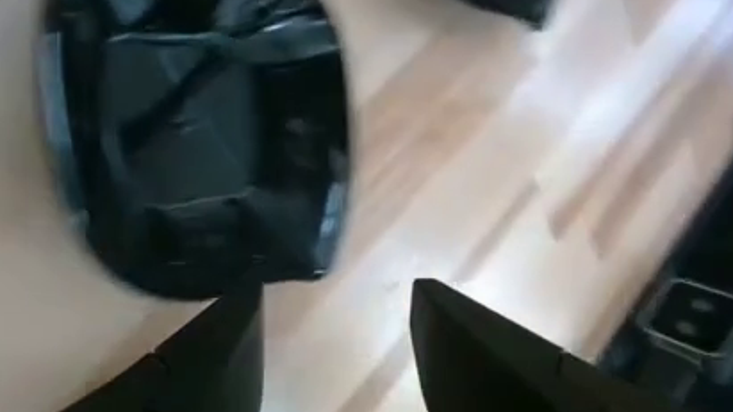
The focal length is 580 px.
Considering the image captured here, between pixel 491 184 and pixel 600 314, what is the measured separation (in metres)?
0.140

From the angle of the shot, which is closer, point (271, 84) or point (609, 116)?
point (271, 84)

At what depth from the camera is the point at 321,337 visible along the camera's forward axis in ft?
0.698

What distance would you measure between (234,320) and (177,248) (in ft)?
0.222

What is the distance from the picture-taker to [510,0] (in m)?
0.218

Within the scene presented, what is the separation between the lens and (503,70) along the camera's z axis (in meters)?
0.253

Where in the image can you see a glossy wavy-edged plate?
[193,123]

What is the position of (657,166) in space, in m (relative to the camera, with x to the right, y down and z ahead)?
(0.168, -0.023, 0.362)

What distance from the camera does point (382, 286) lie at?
0.229 meters

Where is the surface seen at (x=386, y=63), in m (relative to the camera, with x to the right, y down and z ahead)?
(0.006, -0.051, 0.208)

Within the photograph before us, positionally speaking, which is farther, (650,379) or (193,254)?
(650,379)

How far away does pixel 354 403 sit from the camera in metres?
0.231

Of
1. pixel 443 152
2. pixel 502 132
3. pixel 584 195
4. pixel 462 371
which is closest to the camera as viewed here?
pixel 462 371

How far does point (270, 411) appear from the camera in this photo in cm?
20.3

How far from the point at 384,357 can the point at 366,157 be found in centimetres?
8.4

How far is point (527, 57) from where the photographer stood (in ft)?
0.860

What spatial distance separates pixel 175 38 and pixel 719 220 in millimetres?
392

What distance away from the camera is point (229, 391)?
0.231ft
